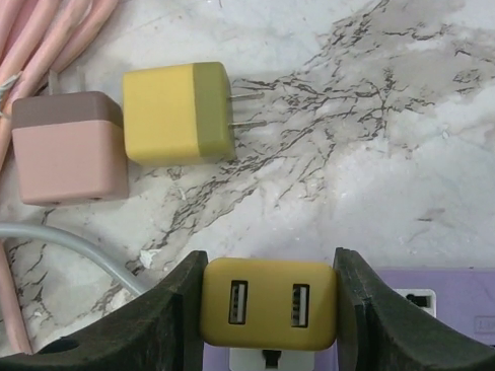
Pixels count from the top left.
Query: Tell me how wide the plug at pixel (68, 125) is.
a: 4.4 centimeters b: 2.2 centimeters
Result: a
